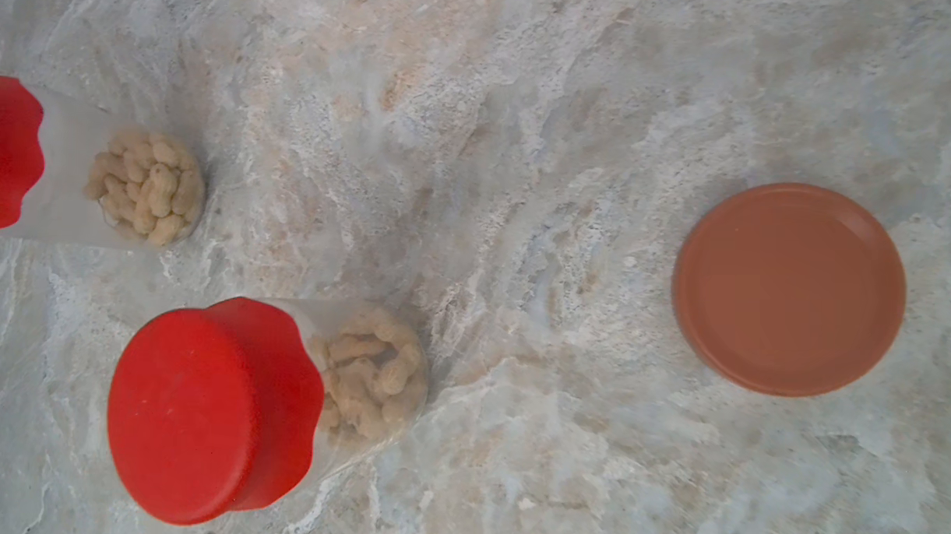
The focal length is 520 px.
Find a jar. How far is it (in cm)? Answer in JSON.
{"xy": [258, 393], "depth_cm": 16.1}
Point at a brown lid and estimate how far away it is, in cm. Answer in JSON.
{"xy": [788, 282], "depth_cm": 21.2}
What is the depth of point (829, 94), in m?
0.227
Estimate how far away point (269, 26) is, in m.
0.334
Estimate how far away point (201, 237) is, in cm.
34.0
